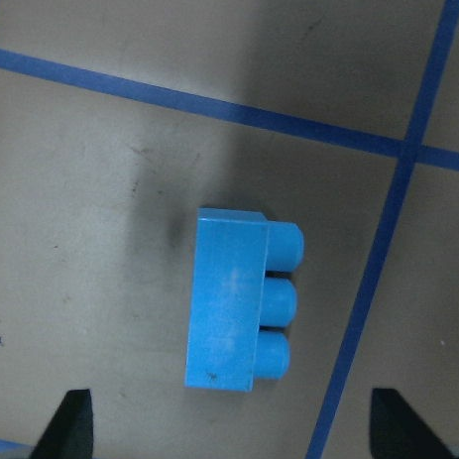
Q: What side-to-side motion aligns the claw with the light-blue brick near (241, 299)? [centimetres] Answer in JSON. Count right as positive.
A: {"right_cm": 0.9}
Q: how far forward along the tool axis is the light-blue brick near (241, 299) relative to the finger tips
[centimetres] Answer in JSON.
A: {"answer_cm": 8.2}
